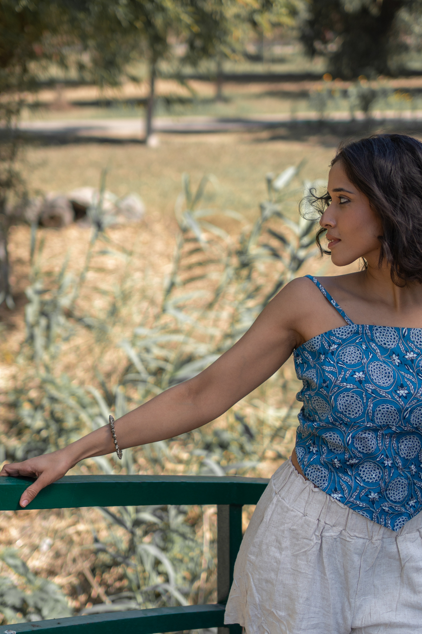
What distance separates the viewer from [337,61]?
81.7ft

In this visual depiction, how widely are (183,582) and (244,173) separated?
10.2 meters

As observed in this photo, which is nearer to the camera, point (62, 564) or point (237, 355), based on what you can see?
point (237, 355)

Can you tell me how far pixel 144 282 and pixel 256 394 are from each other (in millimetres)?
1989

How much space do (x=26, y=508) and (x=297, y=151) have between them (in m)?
14.5

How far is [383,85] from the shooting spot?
672 inches

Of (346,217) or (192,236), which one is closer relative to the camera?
(346,217)

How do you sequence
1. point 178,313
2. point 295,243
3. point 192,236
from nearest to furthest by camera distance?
point 178,313, point 295,243, point 192,236

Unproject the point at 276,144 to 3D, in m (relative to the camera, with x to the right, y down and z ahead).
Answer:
(1.23, -3.23, 16.92)

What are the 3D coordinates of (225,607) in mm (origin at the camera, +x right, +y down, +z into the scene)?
(30, 611, 1833)

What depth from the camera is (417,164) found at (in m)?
1.60

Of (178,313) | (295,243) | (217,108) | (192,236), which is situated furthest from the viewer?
(217,108)

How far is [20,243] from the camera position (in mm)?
8837

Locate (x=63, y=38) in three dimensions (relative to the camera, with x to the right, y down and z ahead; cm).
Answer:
(-97, -182, 606)

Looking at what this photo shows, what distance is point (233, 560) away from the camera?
186 centimetres

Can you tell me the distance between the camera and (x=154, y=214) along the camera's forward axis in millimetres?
10278

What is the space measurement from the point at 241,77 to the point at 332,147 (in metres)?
23.6

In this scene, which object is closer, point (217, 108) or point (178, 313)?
point (178, 313)

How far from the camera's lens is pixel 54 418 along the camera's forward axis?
462 cm

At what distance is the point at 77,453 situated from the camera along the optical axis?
5.30 feet

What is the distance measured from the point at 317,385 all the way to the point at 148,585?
2108 mm

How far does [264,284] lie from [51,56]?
2205mm

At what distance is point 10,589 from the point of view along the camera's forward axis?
3306mm
